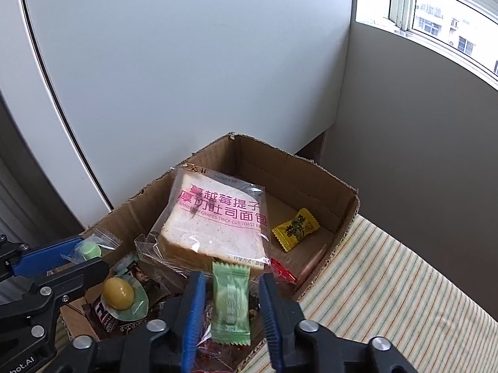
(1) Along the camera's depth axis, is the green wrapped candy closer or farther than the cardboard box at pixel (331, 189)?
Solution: closer
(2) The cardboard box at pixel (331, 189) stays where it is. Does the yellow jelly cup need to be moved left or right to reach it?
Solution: right
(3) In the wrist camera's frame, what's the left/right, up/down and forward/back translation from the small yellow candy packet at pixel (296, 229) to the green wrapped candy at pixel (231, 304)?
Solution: left 0.067m, down 0.032m and back 0.124m
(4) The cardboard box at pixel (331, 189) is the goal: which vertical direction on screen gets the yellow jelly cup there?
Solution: up
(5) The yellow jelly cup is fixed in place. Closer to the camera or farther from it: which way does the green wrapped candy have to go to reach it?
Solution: farther
